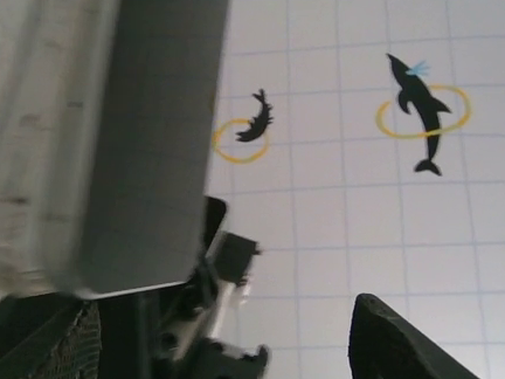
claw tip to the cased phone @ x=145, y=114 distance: 6cm.
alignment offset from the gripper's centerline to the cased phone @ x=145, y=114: Left 2cm / up 3cm.
